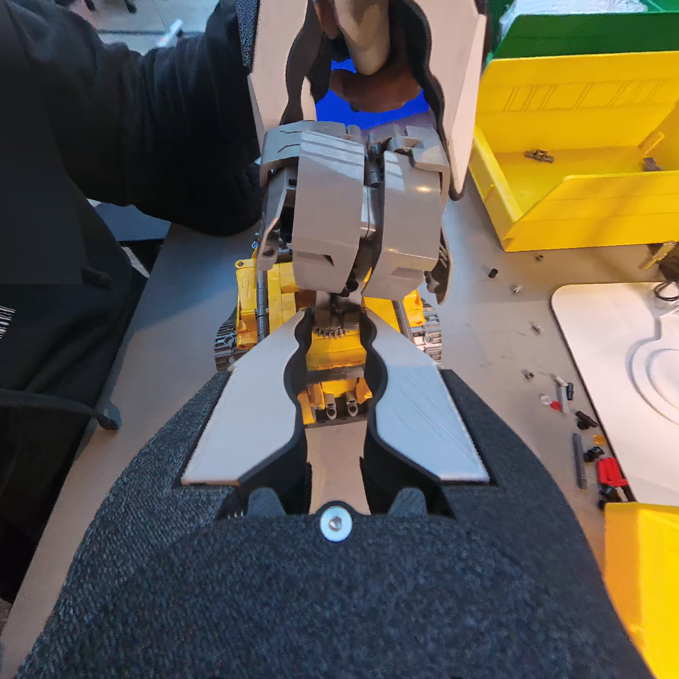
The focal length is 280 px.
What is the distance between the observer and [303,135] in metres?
0.106

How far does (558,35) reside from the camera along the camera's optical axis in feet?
1.330

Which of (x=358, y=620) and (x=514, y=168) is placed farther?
(x=514, y=168)

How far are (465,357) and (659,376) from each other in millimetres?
165

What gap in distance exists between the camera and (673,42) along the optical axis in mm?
418

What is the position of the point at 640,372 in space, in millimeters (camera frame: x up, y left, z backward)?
(-30, -274, -259)

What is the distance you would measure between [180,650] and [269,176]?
0.429 ft

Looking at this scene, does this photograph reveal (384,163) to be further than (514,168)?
No

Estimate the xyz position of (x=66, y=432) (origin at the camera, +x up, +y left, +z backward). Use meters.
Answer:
(-0.075, 0.221, -0.230)

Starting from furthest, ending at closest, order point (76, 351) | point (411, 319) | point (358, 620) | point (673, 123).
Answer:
point (673, 123) > point (76, 351) > point (411, 319) > point (358, 620)

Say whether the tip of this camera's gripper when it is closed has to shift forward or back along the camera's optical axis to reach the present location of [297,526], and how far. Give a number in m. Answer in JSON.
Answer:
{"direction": "back", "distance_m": 0.102}

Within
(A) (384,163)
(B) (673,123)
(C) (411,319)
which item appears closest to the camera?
(A) (384,163)

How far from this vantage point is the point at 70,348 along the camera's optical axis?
0.781ft

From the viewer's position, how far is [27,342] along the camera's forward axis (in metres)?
0.213

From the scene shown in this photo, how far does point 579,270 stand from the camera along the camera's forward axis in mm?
320

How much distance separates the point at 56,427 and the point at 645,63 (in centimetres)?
71.6

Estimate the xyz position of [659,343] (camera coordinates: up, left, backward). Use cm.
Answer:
(-0.4, -30.5, -27.2)

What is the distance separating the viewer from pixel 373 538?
0.163 feet

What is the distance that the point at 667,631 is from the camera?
0.150 meters

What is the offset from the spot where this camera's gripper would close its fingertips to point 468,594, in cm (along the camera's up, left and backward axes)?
(-5.3, -2.0, 10.9)

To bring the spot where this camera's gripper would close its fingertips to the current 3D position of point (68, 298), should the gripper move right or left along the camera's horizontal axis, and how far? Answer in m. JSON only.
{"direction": "left", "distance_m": 0.230}

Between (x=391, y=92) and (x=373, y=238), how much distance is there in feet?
0.437

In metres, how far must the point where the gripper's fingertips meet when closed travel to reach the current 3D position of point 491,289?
0.233

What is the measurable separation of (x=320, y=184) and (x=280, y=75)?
0.078 m

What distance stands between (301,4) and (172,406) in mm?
281

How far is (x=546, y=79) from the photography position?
344 millimetres

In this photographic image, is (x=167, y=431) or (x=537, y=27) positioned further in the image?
(x=537, y=27)
